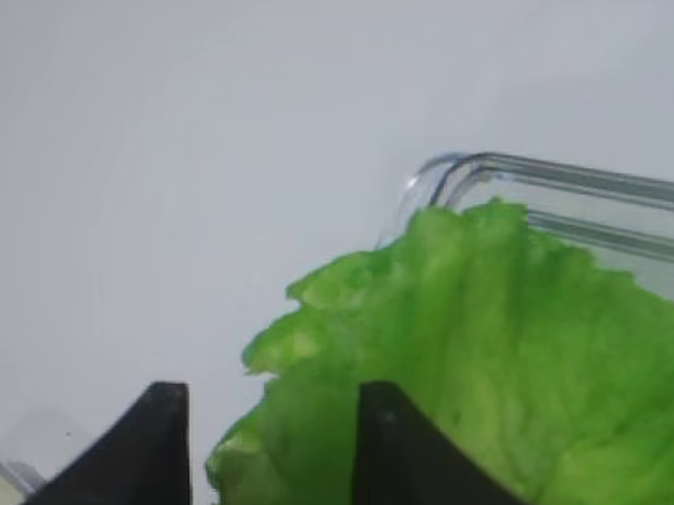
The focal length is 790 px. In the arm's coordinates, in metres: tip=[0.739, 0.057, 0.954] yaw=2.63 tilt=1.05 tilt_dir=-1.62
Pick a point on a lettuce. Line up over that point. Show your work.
Lettuce: pixel (530, 447)
Spot straight below the gripper: (304, 454)
Gap right in the picture: about 0.021 m
Gap up in the picture: about 0.010 m
Picture right, in the arm's axes = (cos(yaw), sin(yaw)) = (cos(2.63), sin(2.63)) = (-0.872, 0.490)
Picture up, in the arm's axes = (-sin(yaw), cos(yaw)) = (-0.490, -0.872)
Move = gap right * picture right + gap up * picture up = 0.021 * (-0.872, 0.490) + 0.010 * (-0.490, -0.872) = (-0.023, 0.002) m
Goal = tip + move = (0.739, 0.057) + (-0.023, 0.002) = (0.716, 0.059) m
Length of the move = sqrt((-0.023)^2 + 0.002^2) = 0.023 m
Lined up before moving (within 0.02 m)? 0.023 >= 0.02, so no
